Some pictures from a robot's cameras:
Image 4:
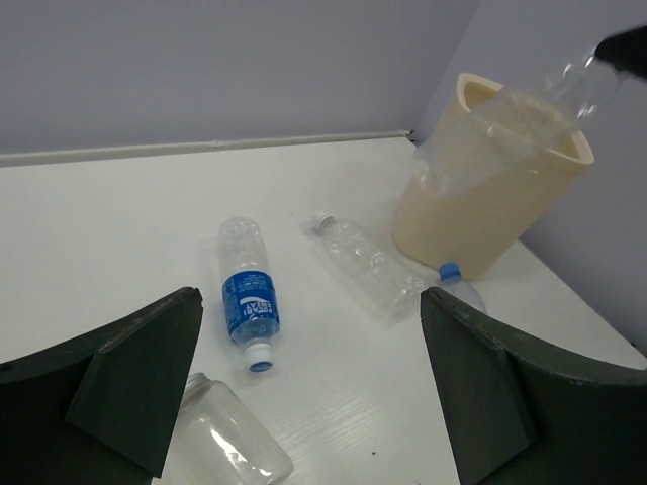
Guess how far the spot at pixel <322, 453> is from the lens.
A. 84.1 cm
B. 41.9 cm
B.
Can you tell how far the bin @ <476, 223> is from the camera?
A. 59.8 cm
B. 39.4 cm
A.
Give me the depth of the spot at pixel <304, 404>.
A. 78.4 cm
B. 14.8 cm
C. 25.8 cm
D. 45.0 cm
D.
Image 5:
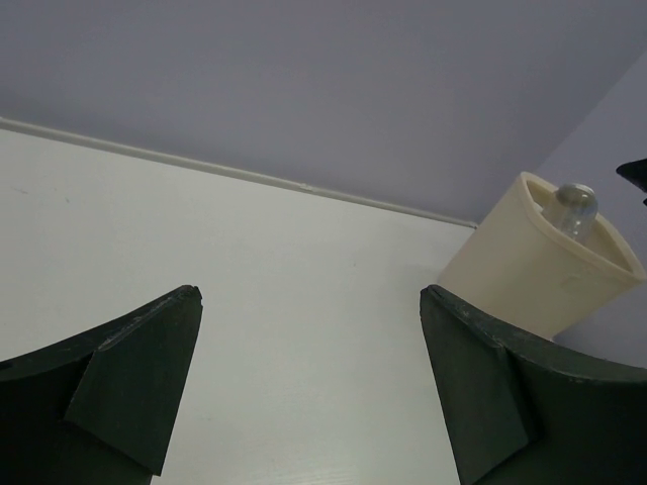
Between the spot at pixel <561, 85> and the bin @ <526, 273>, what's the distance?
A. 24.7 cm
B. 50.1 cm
B.
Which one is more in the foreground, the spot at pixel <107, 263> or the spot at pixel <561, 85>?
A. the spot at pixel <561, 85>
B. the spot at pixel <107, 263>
B.
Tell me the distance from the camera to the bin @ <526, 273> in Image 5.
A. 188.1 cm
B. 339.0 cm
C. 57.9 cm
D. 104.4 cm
C.
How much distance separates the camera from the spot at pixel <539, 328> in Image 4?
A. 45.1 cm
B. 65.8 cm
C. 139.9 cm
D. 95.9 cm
B.
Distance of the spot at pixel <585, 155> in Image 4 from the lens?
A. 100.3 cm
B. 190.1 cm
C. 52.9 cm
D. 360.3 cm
C.
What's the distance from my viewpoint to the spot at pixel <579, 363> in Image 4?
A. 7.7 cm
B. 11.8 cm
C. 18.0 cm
A.
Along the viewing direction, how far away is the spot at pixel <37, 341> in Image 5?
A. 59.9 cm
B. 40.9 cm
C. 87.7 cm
B.
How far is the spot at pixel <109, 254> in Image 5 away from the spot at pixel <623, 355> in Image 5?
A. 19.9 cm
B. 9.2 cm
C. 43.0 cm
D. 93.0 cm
D.
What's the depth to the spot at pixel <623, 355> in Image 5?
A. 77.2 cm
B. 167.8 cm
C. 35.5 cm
A.
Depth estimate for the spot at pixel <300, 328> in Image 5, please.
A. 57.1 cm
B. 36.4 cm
A.
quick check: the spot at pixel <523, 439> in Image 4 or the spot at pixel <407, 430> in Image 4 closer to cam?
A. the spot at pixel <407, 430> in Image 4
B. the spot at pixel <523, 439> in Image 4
B.
